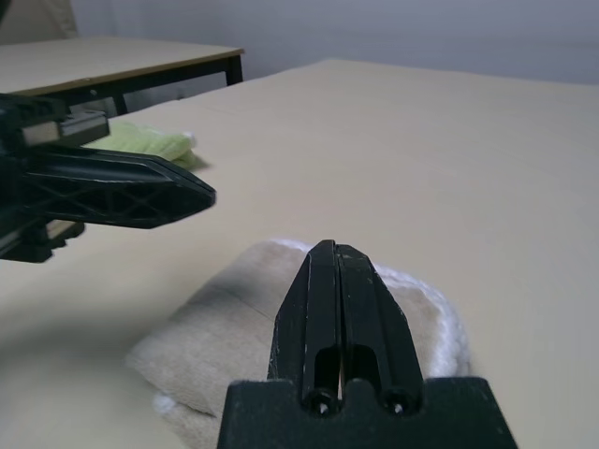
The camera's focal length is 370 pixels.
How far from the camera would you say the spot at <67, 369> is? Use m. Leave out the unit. 0.229
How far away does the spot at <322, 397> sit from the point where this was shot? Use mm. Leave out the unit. 63
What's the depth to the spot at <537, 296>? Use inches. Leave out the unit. 10.1
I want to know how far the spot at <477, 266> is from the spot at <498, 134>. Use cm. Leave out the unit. 33.0
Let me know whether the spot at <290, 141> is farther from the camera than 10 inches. yes
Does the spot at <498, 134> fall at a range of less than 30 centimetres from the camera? no
